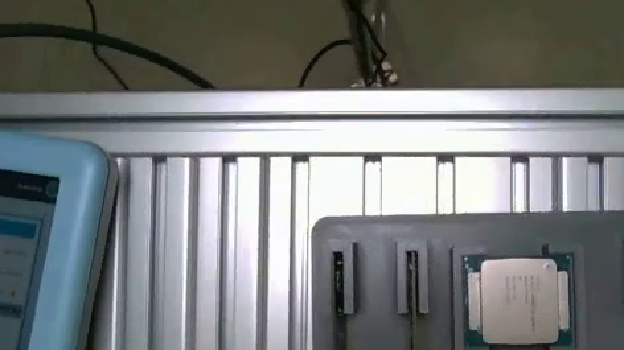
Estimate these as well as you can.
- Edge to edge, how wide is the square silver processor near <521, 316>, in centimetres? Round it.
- Around 4 centimetres.
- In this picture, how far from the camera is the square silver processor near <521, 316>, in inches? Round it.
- Around 10 inches.
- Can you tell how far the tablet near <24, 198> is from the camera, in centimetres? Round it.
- Around 26 centimetres.
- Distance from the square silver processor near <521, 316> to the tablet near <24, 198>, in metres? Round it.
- Around 0.26 metres.
